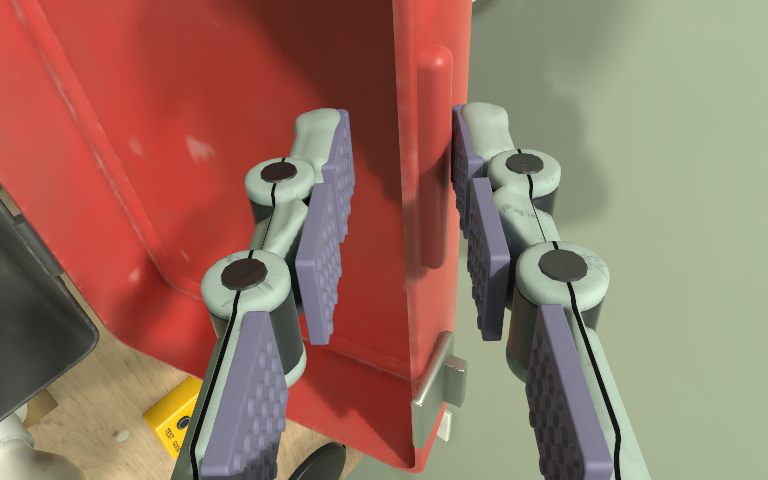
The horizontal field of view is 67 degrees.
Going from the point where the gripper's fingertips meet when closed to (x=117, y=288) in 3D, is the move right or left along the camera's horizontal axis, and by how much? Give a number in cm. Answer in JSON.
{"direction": "left", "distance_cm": 16.3}

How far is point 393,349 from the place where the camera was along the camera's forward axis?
0.318m

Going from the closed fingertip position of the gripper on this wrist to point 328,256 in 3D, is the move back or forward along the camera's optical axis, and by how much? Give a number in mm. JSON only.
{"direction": "back", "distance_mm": 26}

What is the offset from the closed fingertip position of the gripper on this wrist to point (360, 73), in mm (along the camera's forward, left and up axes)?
(55, 12, 42)

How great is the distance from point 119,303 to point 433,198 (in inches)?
10.60

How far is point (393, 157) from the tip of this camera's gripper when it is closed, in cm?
7.8

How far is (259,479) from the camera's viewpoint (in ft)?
0.274

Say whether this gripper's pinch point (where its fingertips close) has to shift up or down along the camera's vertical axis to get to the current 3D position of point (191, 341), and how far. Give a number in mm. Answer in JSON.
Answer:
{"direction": "down", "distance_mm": 75}

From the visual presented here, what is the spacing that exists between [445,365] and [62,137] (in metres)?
0.214

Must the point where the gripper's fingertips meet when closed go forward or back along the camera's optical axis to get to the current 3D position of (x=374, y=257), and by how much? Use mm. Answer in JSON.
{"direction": "forward", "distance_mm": 126}

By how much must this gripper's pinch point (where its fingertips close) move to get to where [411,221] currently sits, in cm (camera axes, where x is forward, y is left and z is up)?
(1.6, -0.3, -0.9)

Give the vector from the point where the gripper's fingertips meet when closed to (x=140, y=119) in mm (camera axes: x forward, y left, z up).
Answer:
(131, 118, 42)

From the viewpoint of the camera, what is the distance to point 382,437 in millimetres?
305

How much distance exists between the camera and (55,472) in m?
0.379

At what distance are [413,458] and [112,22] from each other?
0.240 meters

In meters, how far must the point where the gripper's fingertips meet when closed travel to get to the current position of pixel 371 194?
0.097

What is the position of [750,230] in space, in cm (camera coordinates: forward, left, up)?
(40.3, -25.4, 0.7)

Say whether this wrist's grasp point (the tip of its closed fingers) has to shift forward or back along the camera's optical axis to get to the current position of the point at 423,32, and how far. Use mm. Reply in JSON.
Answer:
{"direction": "back", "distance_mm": 18}

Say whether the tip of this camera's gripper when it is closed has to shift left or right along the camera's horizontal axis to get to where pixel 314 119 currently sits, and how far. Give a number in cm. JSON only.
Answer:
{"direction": "left", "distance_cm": 2.1}

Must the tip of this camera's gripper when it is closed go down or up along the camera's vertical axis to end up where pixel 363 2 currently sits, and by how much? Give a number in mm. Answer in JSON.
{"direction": "up", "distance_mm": 58}
